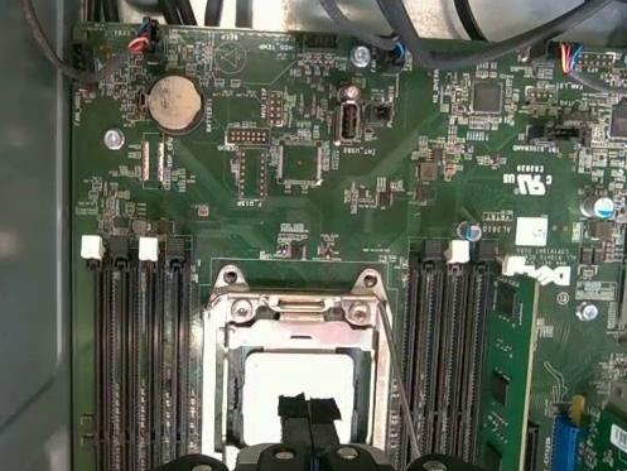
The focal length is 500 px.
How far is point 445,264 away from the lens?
0.20 m

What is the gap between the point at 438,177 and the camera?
0.21 m

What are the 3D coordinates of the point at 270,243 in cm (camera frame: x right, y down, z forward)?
(-1.7, 0.3, 20.0)

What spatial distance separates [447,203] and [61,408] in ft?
0.57

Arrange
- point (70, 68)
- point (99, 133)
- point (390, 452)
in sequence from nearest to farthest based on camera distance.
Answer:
point (70, 68) < point (99, 133) < point (390, 452)

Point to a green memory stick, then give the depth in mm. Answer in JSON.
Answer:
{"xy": [507, 379], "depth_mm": 193}

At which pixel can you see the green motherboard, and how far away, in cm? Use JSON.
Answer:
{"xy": [256, 191], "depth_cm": 19.8}

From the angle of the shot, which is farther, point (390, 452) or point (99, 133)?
point (390, 452)

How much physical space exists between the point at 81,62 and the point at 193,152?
0.05 meters

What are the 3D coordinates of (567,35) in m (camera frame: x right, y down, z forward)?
(0.108, -0.085, 0.217)

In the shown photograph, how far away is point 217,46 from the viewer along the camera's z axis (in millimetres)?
191

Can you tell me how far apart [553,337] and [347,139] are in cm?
12.3

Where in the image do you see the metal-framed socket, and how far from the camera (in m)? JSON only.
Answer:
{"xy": [225, 360], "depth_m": 0.201}

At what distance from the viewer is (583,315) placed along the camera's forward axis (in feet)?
0.71

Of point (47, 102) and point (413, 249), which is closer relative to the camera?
point (47, 102)

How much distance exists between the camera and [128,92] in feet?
0.62

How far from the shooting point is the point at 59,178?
183mm

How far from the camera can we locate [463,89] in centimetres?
20.3

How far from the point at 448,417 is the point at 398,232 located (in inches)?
3.19

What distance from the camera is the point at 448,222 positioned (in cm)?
20.8

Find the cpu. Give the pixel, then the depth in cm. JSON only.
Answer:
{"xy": [276, 381], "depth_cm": 19.8}
